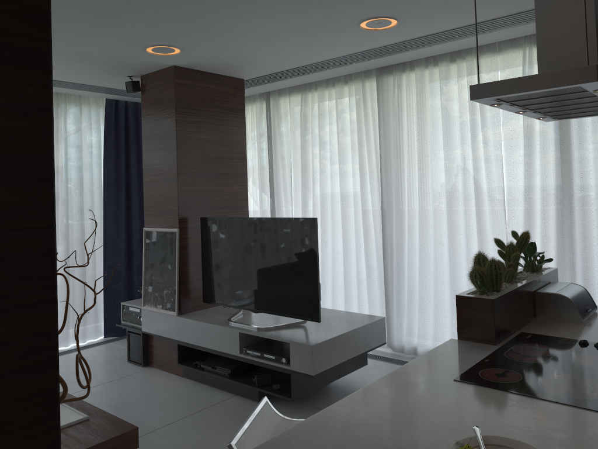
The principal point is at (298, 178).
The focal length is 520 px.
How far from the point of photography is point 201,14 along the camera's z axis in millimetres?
3096

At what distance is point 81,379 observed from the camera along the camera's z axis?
4224 mm

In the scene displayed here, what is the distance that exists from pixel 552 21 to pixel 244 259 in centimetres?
259

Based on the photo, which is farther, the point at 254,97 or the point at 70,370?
the point at 254,97

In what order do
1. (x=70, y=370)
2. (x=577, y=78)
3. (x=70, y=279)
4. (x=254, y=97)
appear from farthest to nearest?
1. (x=254, y=97)
2. (x=70, y=279)
3. (x=70, y=370)
4. (x=577, y=78)

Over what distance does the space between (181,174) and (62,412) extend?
2.01 m

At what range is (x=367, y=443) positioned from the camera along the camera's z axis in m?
1.43

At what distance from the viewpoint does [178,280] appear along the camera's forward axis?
165 inches

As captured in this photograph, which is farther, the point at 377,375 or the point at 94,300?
the point at 377,375

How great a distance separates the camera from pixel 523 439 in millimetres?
1417

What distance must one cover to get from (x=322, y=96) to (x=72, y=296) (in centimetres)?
325

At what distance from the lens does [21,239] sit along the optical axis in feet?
0.93

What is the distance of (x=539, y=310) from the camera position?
2669 mm

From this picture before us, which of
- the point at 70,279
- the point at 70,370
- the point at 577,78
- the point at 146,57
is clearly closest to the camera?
the point at 577,78

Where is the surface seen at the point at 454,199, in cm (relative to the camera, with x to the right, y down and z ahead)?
(127, 17, 422)

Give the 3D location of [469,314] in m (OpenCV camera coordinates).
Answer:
(0.77, 0.62, 2.34)

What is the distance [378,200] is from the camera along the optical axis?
4749 millimetres

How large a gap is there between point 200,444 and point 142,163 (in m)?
3.49

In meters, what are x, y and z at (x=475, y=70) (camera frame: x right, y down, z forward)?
(1.41, -0.86, 4.12)

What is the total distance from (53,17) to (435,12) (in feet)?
7.60

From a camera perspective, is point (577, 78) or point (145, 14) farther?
point (145, 14)

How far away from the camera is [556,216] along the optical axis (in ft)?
12.3

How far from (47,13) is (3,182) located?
101 mm
